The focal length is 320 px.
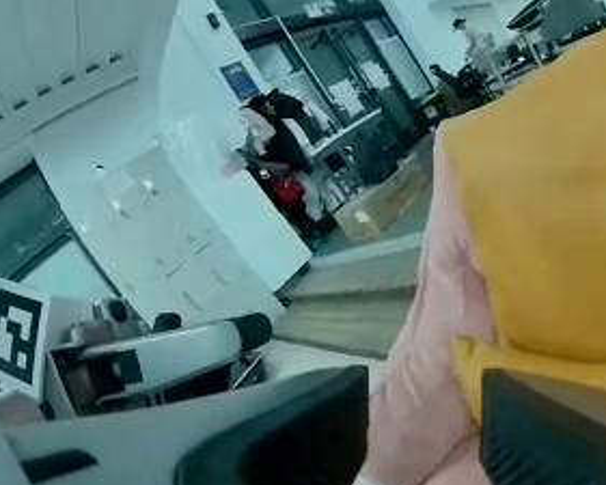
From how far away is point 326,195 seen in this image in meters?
3.640

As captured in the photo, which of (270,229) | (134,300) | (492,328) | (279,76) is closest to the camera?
(492,328)

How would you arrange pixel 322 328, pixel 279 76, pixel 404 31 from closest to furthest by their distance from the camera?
pixel 322 328 < pixel 279 76 < pixel 404 31

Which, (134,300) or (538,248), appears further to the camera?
(134,300)

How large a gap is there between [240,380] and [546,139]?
7.842 ft

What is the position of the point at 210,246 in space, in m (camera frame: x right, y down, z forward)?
(-0.767, 0.039, 2.826)

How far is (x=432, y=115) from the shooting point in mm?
5198

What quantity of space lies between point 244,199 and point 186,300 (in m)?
0.974

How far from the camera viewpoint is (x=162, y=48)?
108.83 inches

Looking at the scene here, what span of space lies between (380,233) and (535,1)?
2.432 m

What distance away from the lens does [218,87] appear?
342.9 centimetres

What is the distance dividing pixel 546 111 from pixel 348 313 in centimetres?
181.1

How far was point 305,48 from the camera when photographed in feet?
14.765

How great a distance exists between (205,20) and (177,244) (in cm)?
262.1

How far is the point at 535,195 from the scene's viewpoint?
1.100ft

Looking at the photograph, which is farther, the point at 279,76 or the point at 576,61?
the point at 279,76

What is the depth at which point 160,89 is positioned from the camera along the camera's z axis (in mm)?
3168

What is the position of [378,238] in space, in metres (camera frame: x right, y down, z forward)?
(0.511, -0.027, 2.217)

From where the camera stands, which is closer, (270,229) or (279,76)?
(270,229)

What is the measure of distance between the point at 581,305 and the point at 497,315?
186 millimetres

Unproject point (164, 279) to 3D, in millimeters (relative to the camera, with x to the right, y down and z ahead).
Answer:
(-1077, 285, 2641)

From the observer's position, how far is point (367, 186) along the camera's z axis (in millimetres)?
2668

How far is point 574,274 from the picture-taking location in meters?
0.301
